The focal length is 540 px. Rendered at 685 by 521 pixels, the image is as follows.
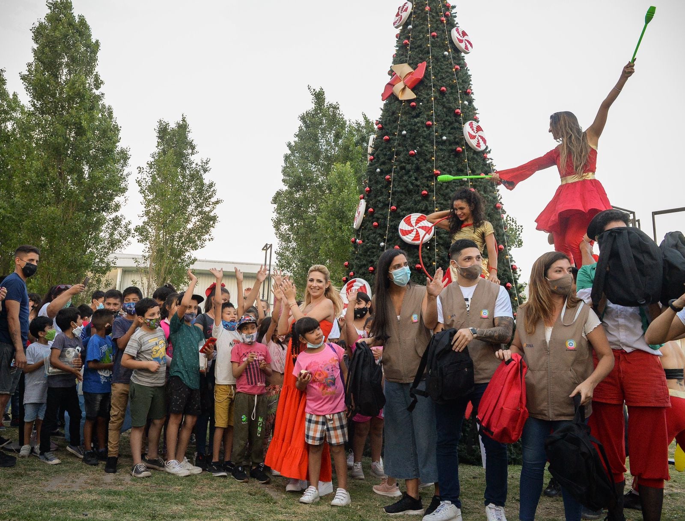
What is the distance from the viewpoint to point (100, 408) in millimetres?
5582

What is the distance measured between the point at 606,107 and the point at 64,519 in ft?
17.6

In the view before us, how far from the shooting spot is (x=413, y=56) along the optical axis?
25.5 feet

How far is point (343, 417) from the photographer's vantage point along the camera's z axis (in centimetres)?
462

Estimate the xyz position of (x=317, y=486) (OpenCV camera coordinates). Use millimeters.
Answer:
(-207, 1904, 4535)

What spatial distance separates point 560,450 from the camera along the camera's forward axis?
299 cm

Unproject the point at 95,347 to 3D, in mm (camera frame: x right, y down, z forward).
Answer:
(-2599, 917, 5676)

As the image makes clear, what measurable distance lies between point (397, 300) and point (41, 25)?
20.9 m

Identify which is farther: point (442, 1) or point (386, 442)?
point (442, 1)

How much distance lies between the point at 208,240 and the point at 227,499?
24931 millimetres

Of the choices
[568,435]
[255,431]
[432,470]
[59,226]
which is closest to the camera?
[568,435]

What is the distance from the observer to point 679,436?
4.18 meters

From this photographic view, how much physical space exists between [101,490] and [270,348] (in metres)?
2.10

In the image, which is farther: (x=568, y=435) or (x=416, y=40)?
(x=416, y=40)

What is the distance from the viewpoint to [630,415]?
346 cm

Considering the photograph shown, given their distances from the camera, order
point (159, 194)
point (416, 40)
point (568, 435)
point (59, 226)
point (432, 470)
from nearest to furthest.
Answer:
point (568, 435), point (432, 470), point (416, 40), point (59, 226), point (159, 194)

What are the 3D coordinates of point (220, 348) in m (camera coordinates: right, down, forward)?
(-1.25, 0.89, 5.50)

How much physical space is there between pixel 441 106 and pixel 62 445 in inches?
254

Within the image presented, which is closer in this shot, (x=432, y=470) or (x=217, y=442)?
(x=432, y=470)

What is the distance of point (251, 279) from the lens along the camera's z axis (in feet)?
139

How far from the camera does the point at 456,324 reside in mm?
4004

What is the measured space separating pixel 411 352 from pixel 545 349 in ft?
3.69

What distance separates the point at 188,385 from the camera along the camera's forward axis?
5.38m
